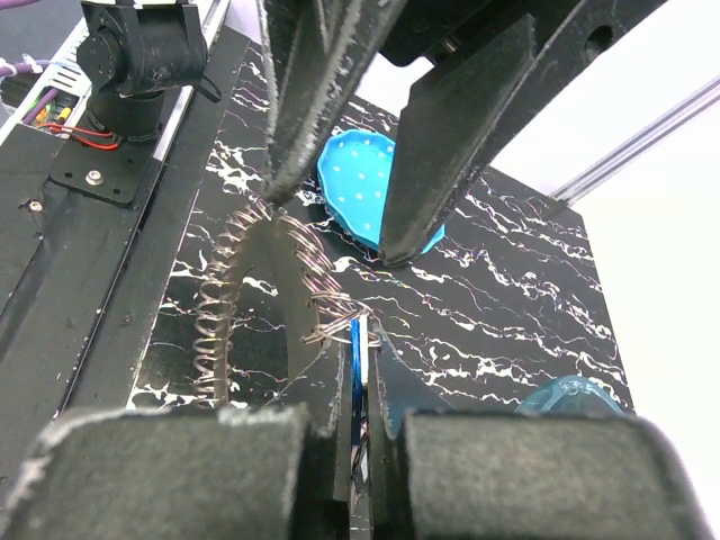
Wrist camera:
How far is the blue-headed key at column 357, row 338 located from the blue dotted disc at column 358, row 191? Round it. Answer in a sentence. They're about 47 cm apart.
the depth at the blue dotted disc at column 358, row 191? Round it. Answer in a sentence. The depth is 57 cm.
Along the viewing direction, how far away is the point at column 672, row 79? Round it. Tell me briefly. 70 cm.
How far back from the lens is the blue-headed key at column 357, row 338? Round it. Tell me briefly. 12 cm from the camera.
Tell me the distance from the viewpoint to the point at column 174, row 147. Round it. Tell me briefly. 48 cm from the camera.
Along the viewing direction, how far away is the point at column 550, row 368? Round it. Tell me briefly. Roughly 63 cm.
